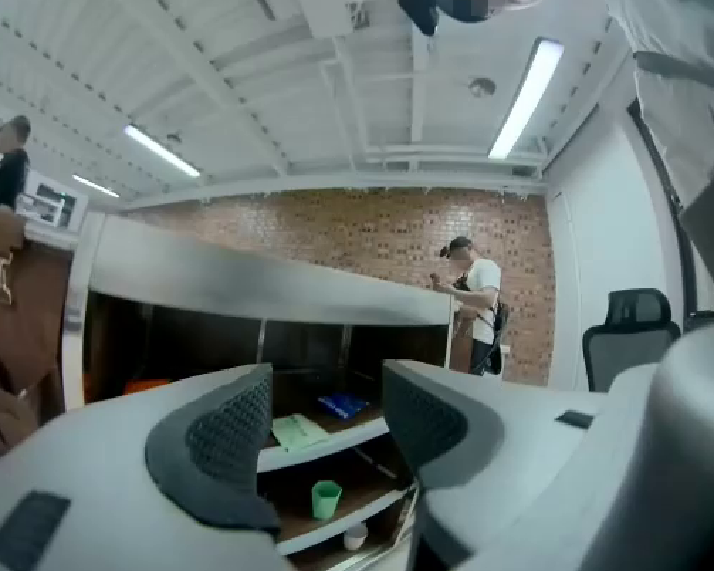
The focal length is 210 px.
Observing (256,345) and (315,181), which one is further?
(315,181)

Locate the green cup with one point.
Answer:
(325,497)

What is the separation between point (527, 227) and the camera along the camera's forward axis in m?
2.233

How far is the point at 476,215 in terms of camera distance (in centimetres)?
234.1

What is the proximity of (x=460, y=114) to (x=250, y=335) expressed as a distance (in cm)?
258.5

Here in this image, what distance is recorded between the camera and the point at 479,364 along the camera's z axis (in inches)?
54.88

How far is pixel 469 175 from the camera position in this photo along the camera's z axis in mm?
2334

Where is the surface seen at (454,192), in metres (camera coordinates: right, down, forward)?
(1.234, -1.115, 2.403)

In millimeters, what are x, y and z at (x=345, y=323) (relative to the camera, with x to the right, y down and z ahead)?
(-18, 60, 342)

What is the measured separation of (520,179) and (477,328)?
214.9 cm

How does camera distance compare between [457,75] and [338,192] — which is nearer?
[457,75]

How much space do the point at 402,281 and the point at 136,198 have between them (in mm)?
6081

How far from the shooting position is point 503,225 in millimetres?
2282

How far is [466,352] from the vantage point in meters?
0.762

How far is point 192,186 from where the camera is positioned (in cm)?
308.3

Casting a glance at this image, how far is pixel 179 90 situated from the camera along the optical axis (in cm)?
123.0

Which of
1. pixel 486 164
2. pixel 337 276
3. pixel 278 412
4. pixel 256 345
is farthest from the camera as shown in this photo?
pixel 486 164

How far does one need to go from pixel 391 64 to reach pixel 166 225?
4.619m
